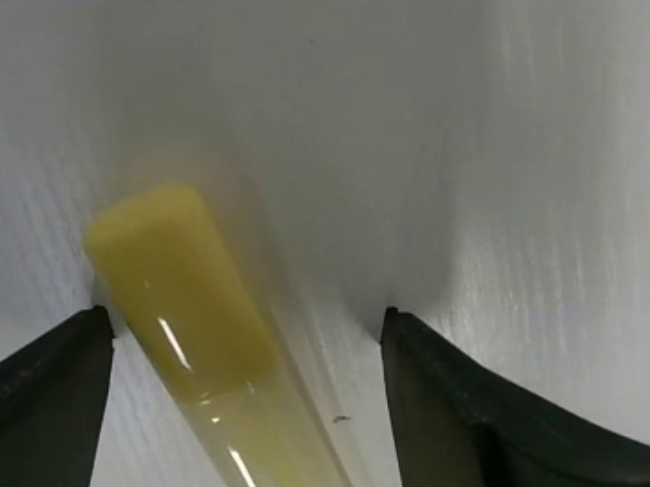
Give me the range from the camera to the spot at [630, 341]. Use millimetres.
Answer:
162 mm
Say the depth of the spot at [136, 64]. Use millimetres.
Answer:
129 mm
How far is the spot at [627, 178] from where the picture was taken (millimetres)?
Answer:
145 mm
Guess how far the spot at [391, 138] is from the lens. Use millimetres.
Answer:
138 mm
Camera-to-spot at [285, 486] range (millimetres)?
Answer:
160 mm
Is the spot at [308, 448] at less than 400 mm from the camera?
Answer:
yep
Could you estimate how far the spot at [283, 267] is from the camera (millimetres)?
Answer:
148 mm
